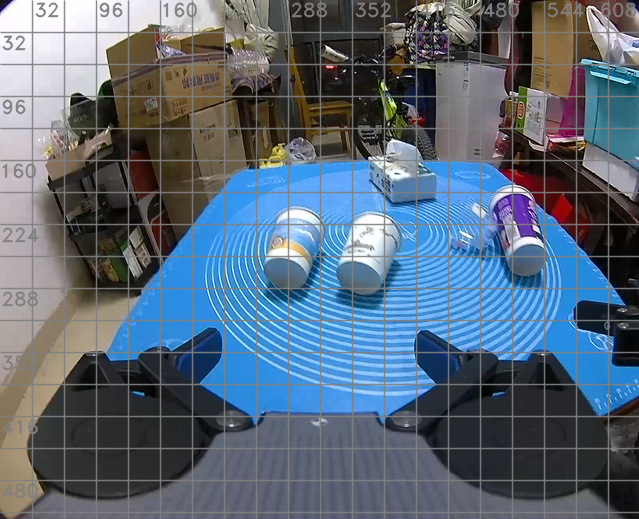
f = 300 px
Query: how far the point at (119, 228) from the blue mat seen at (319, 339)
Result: About 105.0 centimeters
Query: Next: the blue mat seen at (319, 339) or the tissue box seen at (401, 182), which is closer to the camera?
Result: The blue mat
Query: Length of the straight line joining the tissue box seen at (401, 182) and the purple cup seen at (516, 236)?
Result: About 23.0 centimeters
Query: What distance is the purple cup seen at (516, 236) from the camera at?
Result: About 31.2 centimeters
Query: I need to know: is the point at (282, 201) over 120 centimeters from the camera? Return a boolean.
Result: False
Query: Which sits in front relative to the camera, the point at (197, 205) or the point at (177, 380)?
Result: The point at (177, 380)
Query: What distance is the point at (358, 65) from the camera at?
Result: About 128.5 centimeters
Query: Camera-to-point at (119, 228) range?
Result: About 95.9 centimeters
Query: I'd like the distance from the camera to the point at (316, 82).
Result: About 275.5 centimeters
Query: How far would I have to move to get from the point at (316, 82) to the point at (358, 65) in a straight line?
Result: About 173.3 centimeters
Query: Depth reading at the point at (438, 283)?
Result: About 33.5 centimeters
